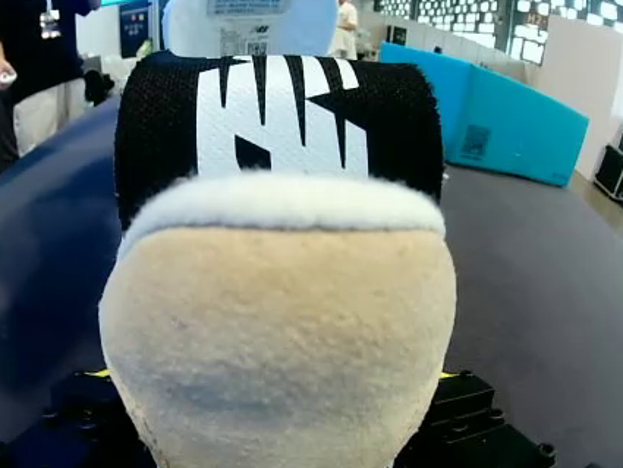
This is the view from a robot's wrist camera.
Seen from the camera, of the spot at pixel column 462, row 160 and the spot at pixel column 91, row 210 the further one is the spot at pixel column 462, row 160.
The estimated depth of the spot at pixel column 374, row 242 from the camera is 0.050 metres.
The additional distance from the camera to the spot at pixel column 94, row 192, beyond the spot at pixel column 156, row 275, is 0.202 metres.
The distance from the camera to the spot at pixel column 81, row 134 is 0.385 metres.
